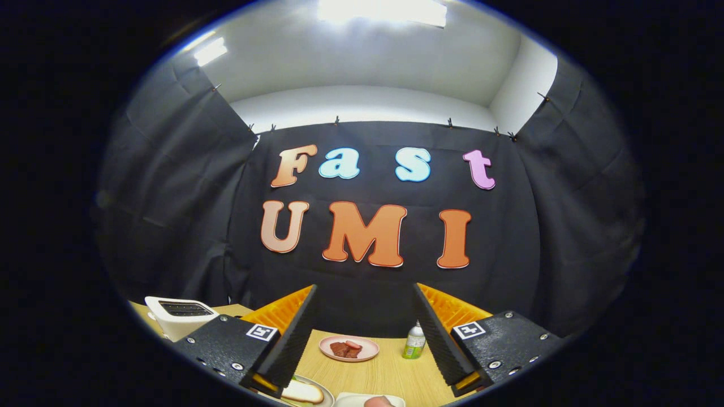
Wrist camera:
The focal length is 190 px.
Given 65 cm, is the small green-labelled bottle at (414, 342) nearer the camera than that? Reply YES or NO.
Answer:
YES
